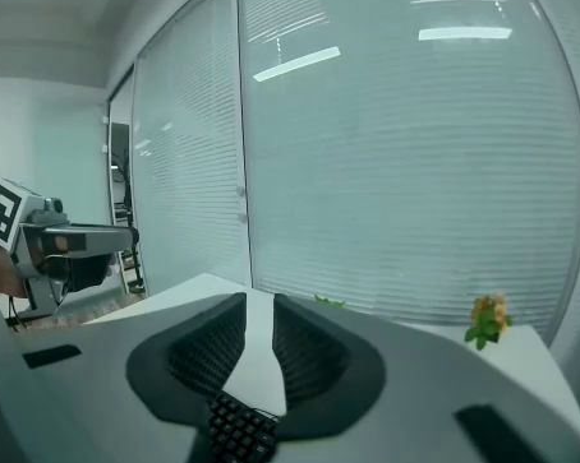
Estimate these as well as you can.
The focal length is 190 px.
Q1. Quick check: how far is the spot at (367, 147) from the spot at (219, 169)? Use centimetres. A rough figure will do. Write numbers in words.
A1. fifty-one centimetres

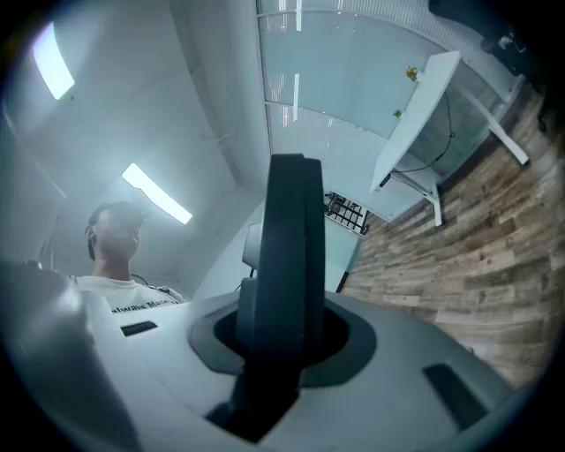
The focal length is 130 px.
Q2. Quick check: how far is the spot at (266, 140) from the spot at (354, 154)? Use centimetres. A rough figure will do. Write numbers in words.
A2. one hundred twenty-six centimetres

